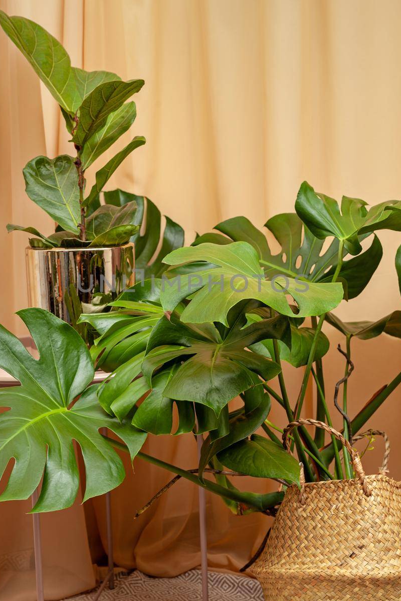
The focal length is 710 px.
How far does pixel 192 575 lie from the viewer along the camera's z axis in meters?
1.70

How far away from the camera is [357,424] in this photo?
54.0 inches

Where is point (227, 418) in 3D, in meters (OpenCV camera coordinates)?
(0.04, 0.18, 1.07)

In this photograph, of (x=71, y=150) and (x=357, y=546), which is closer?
(x=357, y=546)

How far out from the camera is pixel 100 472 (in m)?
0.98

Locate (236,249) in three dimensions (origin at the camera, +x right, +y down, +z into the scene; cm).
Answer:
(5, -7, 98)

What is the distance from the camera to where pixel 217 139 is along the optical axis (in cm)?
159

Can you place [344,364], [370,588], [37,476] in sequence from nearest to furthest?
[37,476], [370,588], [344,364]

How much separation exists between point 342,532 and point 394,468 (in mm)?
481

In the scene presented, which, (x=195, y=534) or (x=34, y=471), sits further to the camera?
(x=195, y=534)

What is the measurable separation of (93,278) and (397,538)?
0.68m

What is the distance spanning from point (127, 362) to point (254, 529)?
77 cm

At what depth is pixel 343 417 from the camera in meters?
1.26

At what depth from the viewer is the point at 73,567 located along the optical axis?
164cm

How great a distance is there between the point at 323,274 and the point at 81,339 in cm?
47

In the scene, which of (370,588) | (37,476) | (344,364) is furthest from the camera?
(344,364)

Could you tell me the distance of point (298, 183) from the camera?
61.9 inches

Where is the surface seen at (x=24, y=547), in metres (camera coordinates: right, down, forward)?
(-0.40, 0.56, 1.63)

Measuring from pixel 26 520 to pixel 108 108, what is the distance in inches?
37.2

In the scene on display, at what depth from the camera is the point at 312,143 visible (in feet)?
5.18

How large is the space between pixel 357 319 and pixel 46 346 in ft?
2.41

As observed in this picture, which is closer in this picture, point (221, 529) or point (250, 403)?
point (250, 403)

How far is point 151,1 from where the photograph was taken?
1.60m
